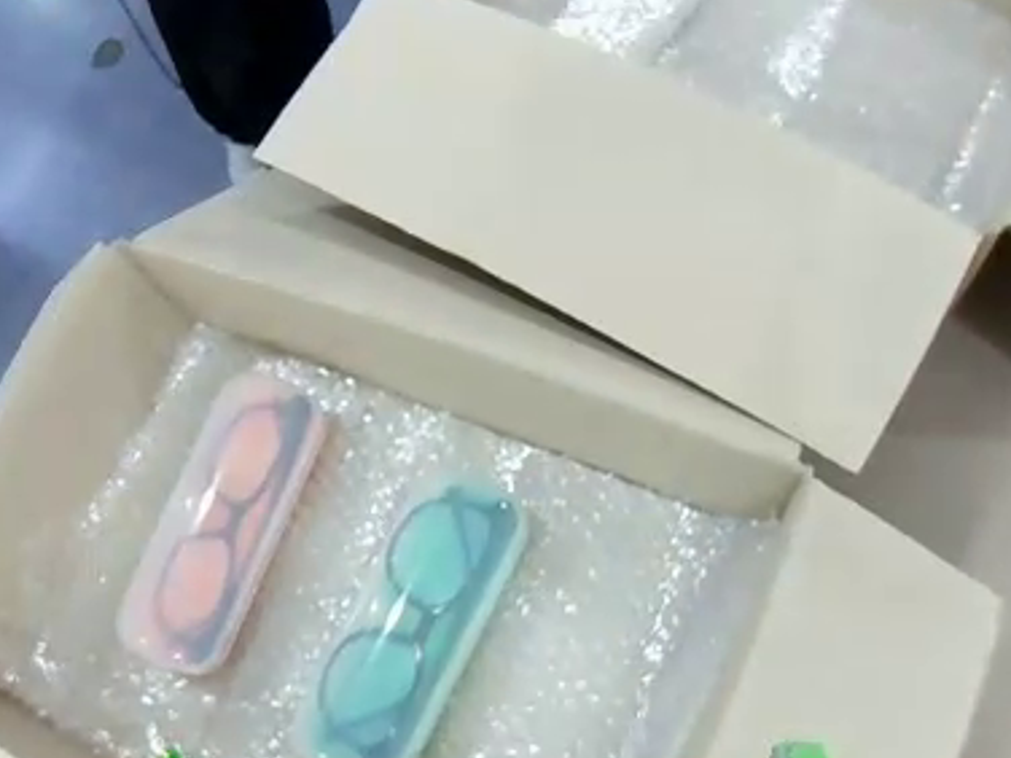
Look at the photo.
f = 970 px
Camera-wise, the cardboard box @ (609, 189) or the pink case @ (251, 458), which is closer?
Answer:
The closer one is the cardboard box.
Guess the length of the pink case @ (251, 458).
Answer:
Maybe 17.0 cm.
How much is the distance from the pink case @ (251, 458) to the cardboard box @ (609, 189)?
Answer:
I get 23.9 cm.
